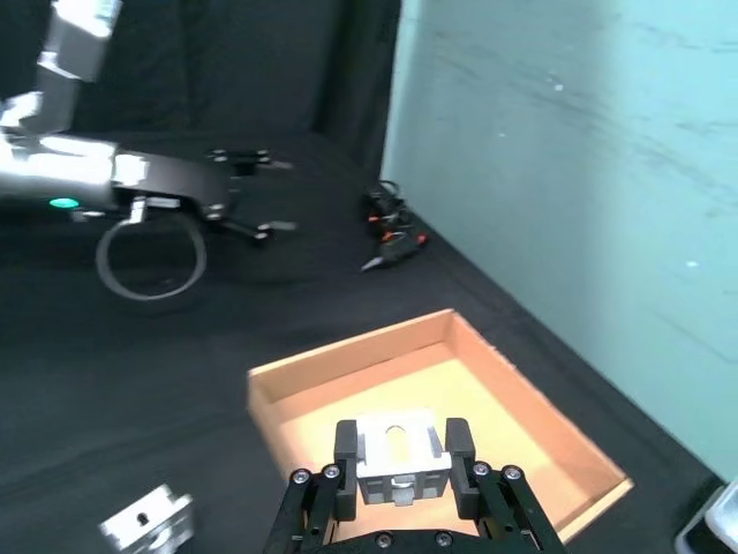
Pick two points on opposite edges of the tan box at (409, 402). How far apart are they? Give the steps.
True span ≈ 25.9 cm
Edges: (259, 368), (595, 446)
Span in the image = √((595 − 259)² + (446 − 368)²) = 345 px
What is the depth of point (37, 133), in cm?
32.3
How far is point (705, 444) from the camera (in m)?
0.65
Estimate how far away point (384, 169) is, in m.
1.23
